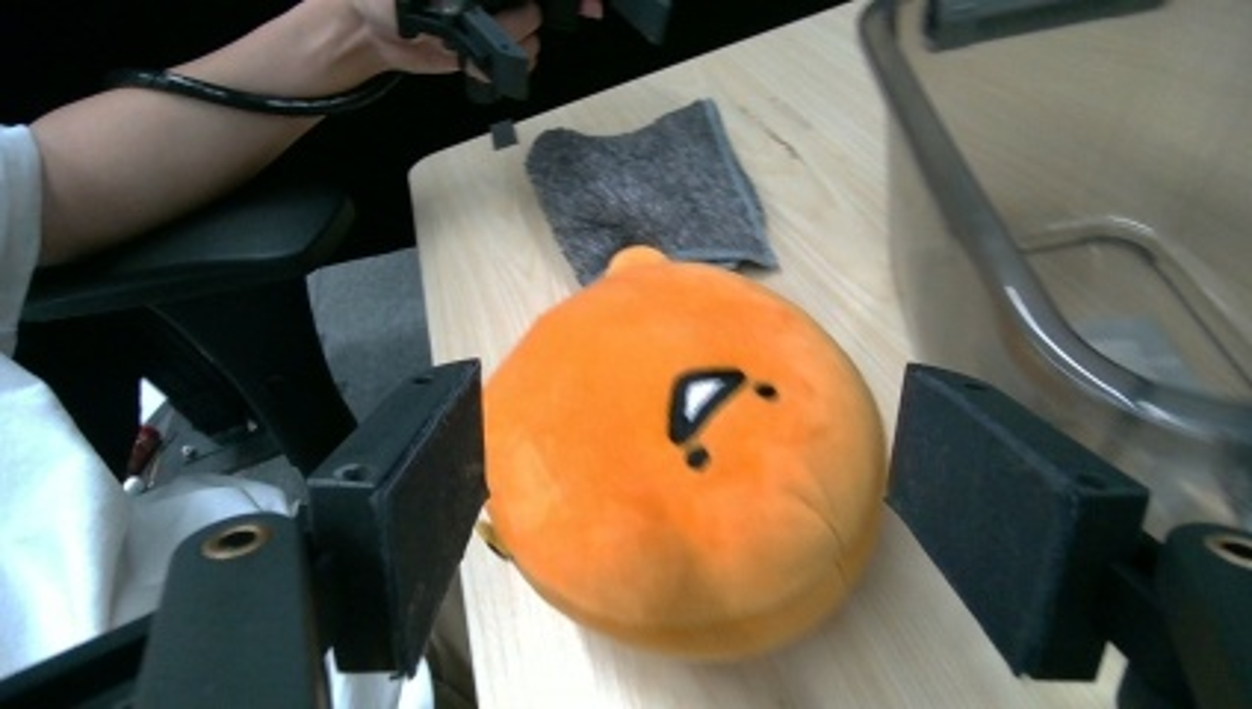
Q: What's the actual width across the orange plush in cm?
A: about 12.8 centimetres
